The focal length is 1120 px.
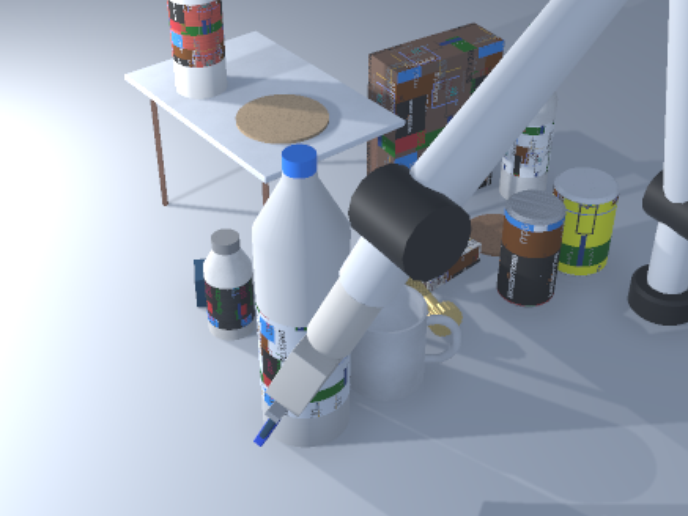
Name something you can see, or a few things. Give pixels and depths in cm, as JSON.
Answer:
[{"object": "can", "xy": [586, 219], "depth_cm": 126.2}, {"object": "bolt", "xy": [436, 309], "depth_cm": 121.2}, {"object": "bottle", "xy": [229, 287], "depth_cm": 118.0}]

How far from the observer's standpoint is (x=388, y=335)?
109.6cm

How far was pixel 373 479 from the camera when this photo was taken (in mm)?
1065

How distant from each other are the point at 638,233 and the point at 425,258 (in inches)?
27.10

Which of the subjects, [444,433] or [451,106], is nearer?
[444,433]

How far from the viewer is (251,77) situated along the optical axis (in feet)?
4.36

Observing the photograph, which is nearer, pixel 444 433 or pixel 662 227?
pixel 444 433

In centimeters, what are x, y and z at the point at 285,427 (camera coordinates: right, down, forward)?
(-5.7, 16.5, 108.6)

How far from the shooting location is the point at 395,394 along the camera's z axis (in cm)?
114.5

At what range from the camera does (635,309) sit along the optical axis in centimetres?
125.5

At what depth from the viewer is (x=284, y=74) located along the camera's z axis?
1.34m

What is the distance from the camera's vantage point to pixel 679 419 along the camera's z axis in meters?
1.13

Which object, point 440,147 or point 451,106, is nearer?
point 440,147

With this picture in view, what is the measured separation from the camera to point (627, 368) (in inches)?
46.79

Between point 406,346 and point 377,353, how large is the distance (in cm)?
3.0

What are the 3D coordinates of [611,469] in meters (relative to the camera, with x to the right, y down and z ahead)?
(0.258, 0.204, 1.074)

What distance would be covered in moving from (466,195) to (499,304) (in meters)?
0.50

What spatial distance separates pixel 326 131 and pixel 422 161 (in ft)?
1.47
